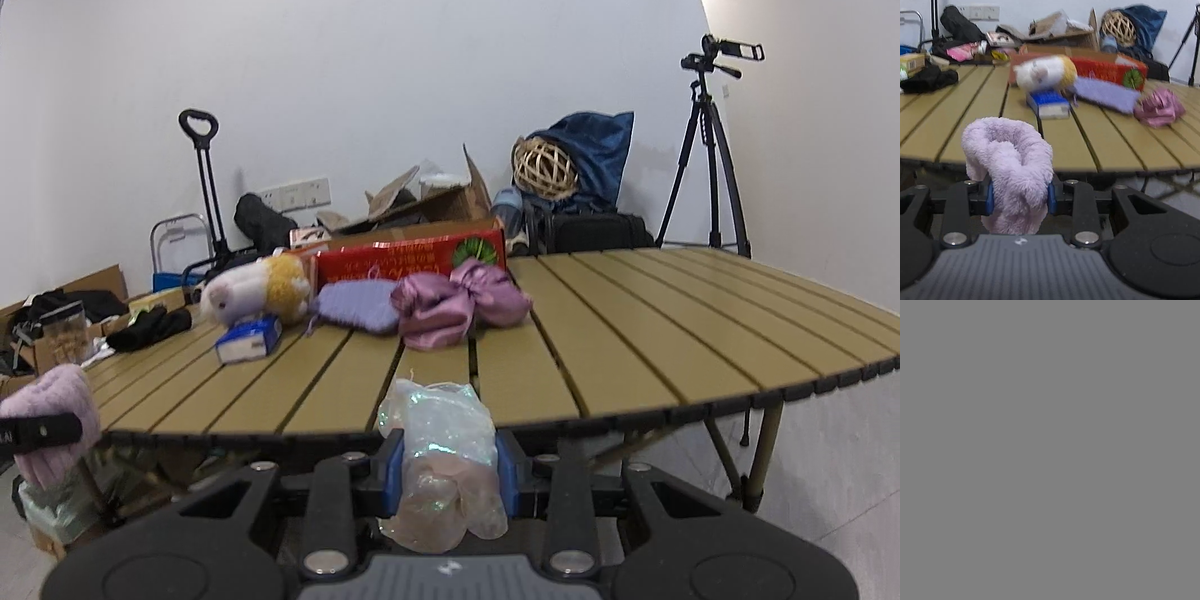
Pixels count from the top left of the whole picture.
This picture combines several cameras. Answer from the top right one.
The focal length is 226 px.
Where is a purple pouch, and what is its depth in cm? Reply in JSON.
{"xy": [1105, 94], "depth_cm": 40.1}
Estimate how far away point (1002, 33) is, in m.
0.95
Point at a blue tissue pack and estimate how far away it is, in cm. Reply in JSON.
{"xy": [1048, 103], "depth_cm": 34.6}
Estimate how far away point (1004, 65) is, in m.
0.76
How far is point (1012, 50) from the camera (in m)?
0.88
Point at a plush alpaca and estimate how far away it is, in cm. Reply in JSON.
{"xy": [1044, 73], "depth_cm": 34.9}
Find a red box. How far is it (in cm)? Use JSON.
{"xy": [1108, 69], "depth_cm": 51.6}
